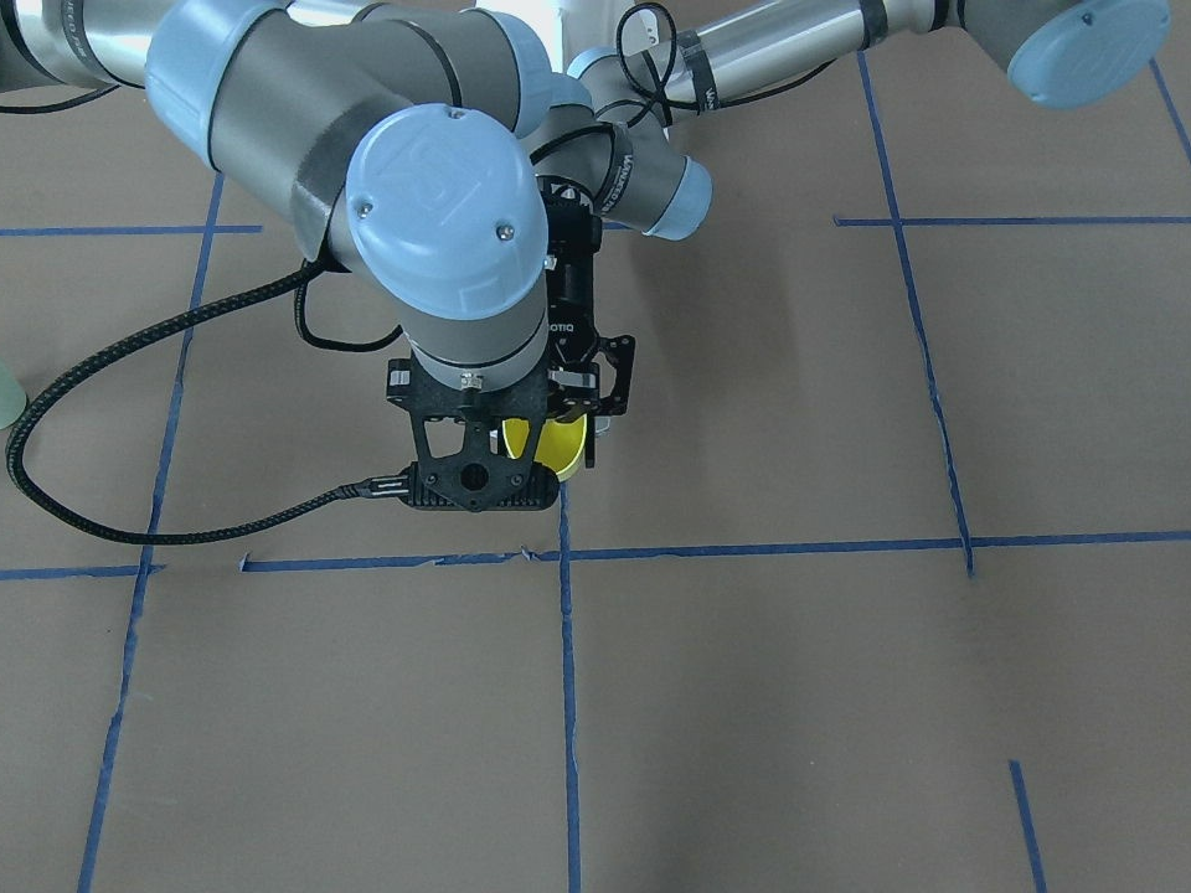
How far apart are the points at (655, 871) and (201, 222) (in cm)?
83.4
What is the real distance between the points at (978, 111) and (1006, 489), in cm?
52.7
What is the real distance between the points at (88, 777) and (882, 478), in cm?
78.3
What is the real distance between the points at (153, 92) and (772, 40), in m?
0.60
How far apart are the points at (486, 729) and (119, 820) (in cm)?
31.4
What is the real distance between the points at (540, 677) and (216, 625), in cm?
30.4
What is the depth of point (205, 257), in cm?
95.8
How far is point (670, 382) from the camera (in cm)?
91.8
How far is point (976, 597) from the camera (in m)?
0.84
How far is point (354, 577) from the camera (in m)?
0.82
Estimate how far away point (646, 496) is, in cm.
86.5
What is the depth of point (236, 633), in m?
0.79
